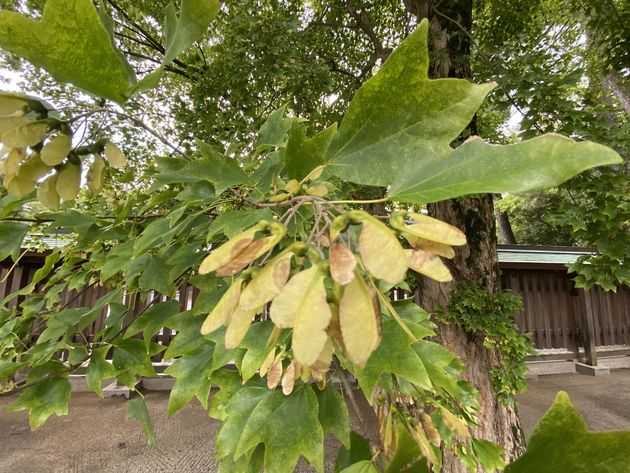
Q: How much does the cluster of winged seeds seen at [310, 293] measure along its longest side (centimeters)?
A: 5.8 centimeters.
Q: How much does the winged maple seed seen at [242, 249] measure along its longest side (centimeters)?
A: 2.1 centimeters.
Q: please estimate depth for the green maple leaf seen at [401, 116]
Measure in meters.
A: 0.093 meters.
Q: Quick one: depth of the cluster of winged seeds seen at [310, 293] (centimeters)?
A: 6.9 centimeters.
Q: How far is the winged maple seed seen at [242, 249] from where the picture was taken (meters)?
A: 0.078 meters.
